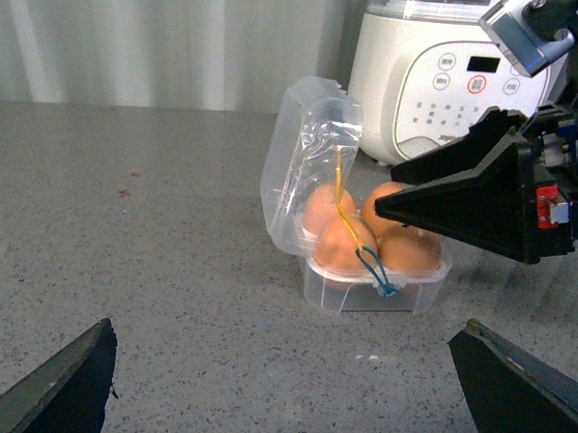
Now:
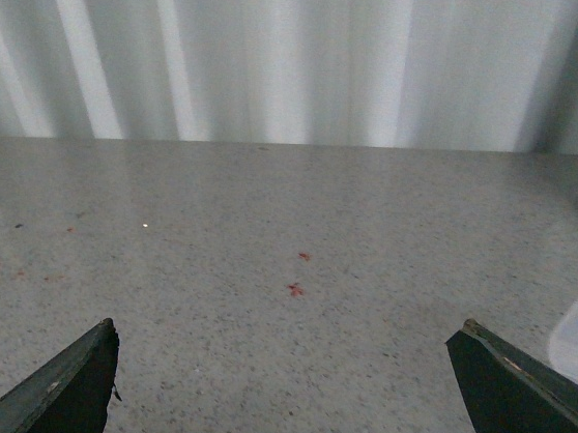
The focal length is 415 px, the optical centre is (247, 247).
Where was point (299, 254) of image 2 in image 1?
[132, 177]
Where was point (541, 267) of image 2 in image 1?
hidden
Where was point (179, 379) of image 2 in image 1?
[23, 249]
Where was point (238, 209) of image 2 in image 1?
[85, 152]
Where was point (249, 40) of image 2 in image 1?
[94, 11]
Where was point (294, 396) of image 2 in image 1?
[111, 250]
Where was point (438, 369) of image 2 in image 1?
[215, 231]
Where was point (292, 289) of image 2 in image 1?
[121, 197]
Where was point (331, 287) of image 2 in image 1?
[152, 195]
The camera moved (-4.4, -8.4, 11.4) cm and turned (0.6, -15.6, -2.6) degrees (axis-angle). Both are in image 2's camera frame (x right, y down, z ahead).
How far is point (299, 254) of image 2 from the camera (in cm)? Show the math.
In image 1: (132, 177)
Lens distortion: small
Corrected for the turn = (132, 177) rotated by (-0.6, 15.6, 2.6) degrees = (251, 181)
Disparity in y = 181 − 254 = -73 px
Pixels from centre = 181 − 247 = -66 px
Depth = (focal length × move down − pixels from centre × move ahead) ÷ disparity = (415 × (-8.4) − (-66) × 11.4) ÷ (-73) = (-3486 − (-752.4)) ÷ (-73) = -2733.6 ÷ (-73) = 37.4 cm
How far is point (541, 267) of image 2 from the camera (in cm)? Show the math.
In image 1: hidden, so can't triangulate
Depth by eye ≈ 33.2 cm
